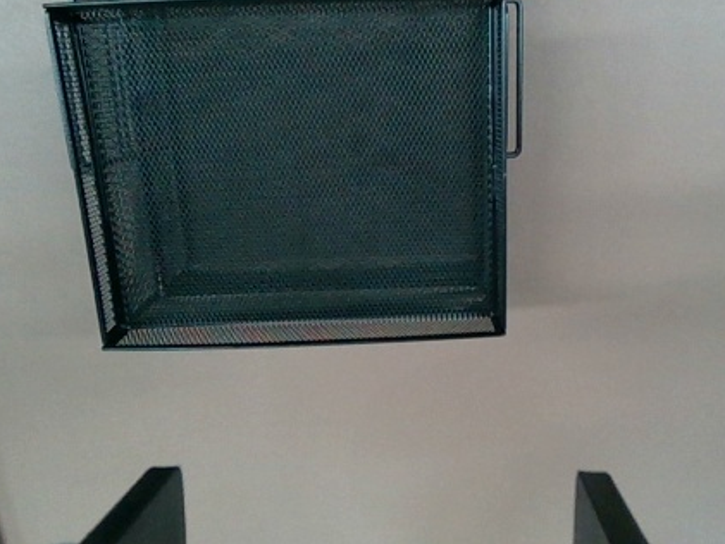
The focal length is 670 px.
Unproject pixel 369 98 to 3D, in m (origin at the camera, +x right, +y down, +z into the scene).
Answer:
(0.006, -0.128, 0.489)

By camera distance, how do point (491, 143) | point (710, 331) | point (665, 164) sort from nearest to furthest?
point (491, 143) < point (665, 164) < point (710, 331)

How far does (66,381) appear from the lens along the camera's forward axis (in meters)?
0.598

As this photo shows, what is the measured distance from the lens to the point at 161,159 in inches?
19.87

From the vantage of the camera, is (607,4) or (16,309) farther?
(16,309)

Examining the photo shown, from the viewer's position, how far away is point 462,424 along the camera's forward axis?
585mm

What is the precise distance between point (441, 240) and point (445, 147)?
2.87 inches

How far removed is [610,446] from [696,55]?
34.0 centimetres

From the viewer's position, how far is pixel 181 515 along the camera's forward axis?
0.161 m

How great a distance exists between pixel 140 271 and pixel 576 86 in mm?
344

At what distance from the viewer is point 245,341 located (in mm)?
402

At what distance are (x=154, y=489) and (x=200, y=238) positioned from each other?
40.5 centimetres

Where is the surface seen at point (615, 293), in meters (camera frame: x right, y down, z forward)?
(0.212, 0.018, 0.540)

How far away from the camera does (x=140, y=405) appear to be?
23.64 inches

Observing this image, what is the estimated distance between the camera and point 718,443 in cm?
57.4

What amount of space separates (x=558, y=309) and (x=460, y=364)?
95 millimetres

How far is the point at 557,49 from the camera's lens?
0.488m

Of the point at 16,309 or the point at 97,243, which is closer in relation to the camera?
the point at 97,243

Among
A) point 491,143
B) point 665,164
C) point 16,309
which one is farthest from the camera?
point 16,309

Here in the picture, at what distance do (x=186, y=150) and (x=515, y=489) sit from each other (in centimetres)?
40.5

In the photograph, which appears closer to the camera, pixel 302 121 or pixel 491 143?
pixel 491 143

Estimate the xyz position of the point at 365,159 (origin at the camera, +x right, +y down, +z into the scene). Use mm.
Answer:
(3, -86, 504)

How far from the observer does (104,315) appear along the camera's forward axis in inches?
16.42
